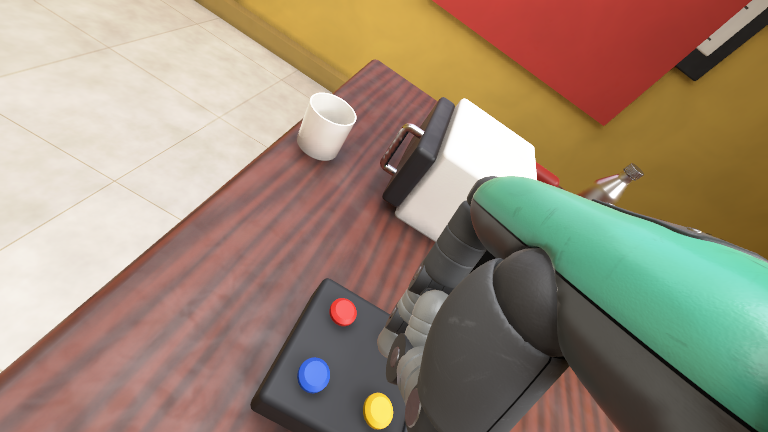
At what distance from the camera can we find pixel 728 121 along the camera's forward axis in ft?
5.935

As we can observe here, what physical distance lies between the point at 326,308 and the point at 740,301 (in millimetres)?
387

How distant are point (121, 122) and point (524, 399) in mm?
1789

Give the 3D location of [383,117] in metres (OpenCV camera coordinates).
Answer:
(-0.001, -0.257, 0.866)

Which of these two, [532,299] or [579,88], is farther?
[579,88]

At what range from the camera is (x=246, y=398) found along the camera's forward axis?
0.365m

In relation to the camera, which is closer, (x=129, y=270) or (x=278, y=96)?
(x=129, y=270)

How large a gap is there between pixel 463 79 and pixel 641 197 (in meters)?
1.421

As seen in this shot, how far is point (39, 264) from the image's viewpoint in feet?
3.229

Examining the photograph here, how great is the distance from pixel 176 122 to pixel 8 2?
90.1cm

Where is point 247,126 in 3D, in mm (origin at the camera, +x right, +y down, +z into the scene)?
(-710, -466, 1727)

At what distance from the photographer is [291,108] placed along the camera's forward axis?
198.9cm

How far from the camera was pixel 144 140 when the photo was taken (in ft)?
4.579

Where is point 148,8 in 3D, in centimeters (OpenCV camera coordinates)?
(-136.3, -120.1, 192.2)

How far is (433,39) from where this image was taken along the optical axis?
1.986 meters

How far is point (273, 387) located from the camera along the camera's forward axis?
1.084 ft

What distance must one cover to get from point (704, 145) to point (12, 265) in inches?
122.64

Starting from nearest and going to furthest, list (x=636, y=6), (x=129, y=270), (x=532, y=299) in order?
(x=532, y=299) < (x=129, y=270) < (x=636, y=6)

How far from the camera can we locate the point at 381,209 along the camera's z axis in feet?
2.136

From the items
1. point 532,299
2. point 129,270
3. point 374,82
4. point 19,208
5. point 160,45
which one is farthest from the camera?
point 160,45

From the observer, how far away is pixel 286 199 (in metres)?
0.556

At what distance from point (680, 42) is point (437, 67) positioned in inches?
47.64

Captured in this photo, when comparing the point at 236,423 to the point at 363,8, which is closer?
the point at 236,423
